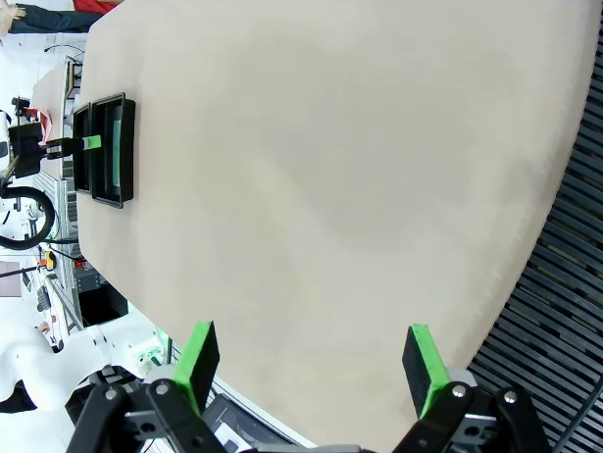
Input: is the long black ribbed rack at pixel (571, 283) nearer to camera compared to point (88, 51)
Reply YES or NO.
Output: YES.
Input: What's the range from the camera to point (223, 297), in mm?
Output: Around 420 millimeters.
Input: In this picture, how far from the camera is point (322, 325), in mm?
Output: Around 329 millimeters.
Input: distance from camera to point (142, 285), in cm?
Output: Around 56.8 centimeters.
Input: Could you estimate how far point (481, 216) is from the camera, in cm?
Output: Around 22.6 centimeters.
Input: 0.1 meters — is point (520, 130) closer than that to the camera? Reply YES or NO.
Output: NO.
